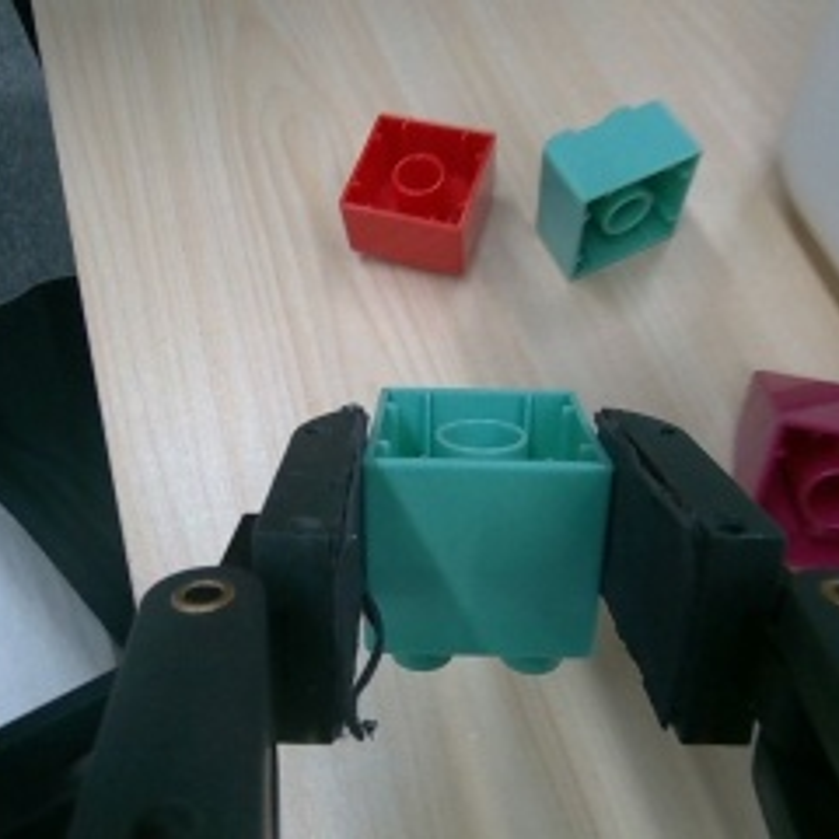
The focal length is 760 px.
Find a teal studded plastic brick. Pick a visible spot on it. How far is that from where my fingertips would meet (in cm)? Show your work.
Where the fingertips would meet: at (474, 463), depth ≈ 11.2 cm
Teal studded plastic brick: at (620, 166), depth ≈ 17.4 cm
Forward = object depth - fingertip depth = 17.4 - 11.2 = 6.2 cm
Right of the fingertips ≈ 3.8 cm
Down from the fingertips ≈ -6.4 cm
Straight-line distance = √(forward² + right² + down²) = √(6.2² + 3.8² + (-6.4)²) = 9.7 cm
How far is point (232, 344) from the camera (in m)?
0.20
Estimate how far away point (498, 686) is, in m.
0.16
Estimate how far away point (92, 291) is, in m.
0.21
